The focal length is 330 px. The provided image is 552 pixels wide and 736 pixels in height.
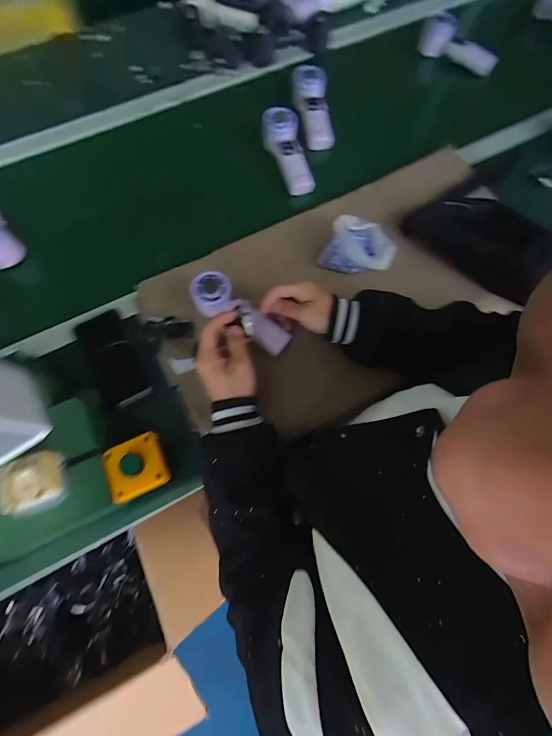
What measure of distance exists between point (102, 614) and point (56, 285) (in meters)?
0.692

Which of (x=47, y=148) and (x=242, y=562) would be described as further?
(x=47, y=148)

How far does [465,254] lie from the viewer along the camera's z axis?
0.553 meters

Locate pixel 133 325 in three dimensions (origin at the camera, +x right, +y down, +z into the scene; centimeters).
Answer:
(-22.8, -6.9, 52.8)

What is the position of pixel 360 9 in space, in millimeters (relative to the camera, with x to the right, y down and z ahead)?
(205, -874, 803)

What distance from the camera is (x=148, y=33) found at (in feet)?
2.542

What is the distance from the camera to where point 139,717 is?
52.6cm

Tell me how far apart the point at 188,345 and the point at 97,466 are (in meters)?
0.208

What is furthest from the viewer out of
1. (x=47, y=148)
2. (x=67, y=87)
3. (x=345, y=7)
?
(x=345, y=7)

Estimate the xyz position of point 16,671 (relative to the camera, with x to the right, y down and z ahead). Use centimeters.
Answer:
(-51.3, 60.0, 65.1)

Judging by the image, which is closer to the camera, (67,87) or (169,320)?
(169,320)

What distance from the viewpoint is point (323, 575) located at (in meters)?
0.227

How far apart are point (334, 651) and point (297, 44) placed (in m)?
1.046

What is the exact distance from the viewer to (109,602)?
68.3cm

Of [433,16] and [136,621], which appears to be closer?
[136,621]

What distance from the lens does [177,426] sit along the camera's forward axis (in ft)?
1.604

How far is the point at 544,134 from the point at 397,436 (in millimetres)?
795

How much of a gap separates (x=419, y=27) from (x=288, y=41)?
34.4 centimetres

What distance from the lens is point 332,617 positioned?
0.658ft

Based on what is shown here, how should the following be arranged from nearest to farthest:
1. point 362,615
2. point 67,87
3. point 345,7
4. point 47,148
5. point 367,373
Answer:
point 362,615, point 367,373, point 47,148, point 67,87, point 345,7

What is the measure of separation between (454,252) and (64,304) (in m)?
0.792

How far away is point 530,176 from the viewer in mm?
665

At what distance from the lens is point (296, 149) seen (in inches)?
24.94
